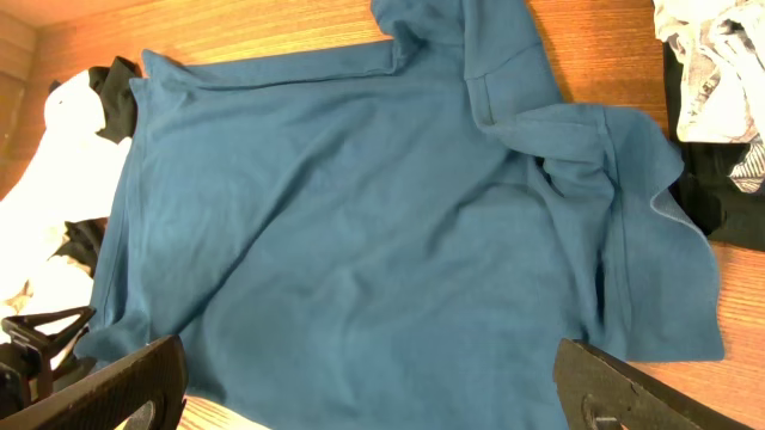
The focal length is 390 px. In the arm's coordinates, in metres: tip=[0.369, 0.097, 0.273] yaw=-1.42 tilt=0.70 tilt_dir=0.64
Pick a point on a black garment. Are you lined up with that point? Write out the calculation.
Black garment: at (726, 210)
Where the gripper would land, going straight down: (493, 304)
Gap right in the picture ≈ 0.163 m
Gap up in the picture ≈ 0.069 m
Picture right, in the arm's axes = (cos(yaw), sin(yaw)) = (cos(-1.42), sin(-1.42)) = (0.150, -0.989)
Picture up, in the arm's axes = (-sin(yaw), cos(yaw)) = (0.989, 0.150)
Move = gap right × picture right + gap up × picture up = 0.163 × (0.150, -0.989) + 0.069 × (0.989, 0.150) = (0.093, -0.151) m
Goal = tip + move = (0.369, 0.097) + (0.093, -0.151) = (0.462, -0.054) m
Distance to move = √(0.093² + (-0.151)²) = 0.177 m
Lined up (within 0.02 m)? 0.177 ≥ 0.02, so no
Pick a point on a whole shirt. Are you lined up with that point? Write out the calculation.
Whole shirt: at (391, 220)
Where the gripper would land, going straight down: (493, 304)
Gap right in the picture ≈ -0.101 m
Gap up in the picture ≈ 0.084 m
Picture right, in the arm's axes = (cos(yaw), sin(yaw)) = (cos(-1.42), sin(-1.42)) = (0.150, -0.989)
Picture up, in the arm's axes = (-sin(yaw), cos(yaw)) = (0.989, 0.150)
Move = gap right × picture right + gap up × picture up = -0.101 × (0.150, -0.989) + 0.084 × (0.989, 0.150) = (0.068, 0.112) m
Goal = tip + move = (0.369, 0.097) + (0.068, 0.112) = (0.437, 0.209) m
Distance to move = √(0.068² + 0.112²) = 0.131 m
Lined up (within 0.02 m)? 0.131 ≥ 0.02, so no
